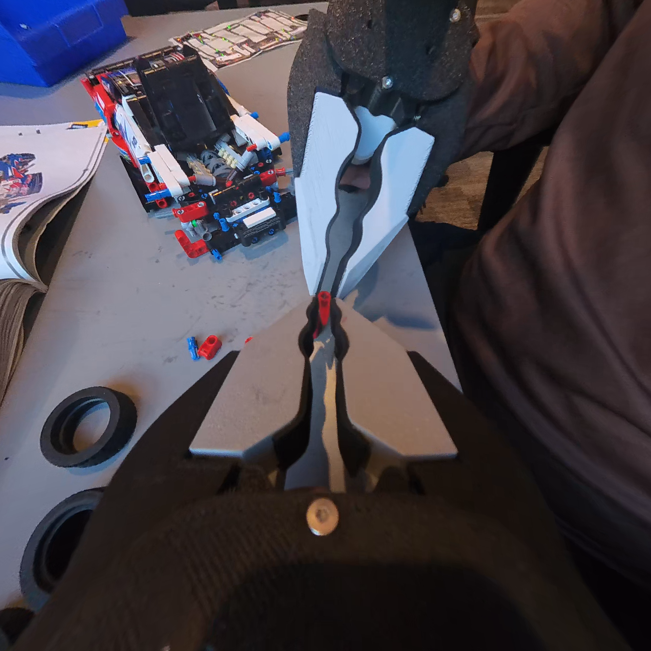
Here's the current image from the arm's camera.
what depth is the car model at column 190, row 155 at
23.1 centimeters.
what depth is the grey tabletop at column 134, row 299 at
20.7 centimeters.
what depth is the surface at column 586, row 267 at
16.5 centimeters.
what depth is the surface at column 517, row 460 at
6.2 centimeters.
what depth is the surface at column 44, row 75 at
36.8 centimeters.
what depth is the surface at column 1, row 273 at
19.6 centimeters.
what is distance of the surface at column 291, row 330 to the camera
10.5 centimeters.
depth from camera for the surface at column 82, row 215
25.3 centimeters.
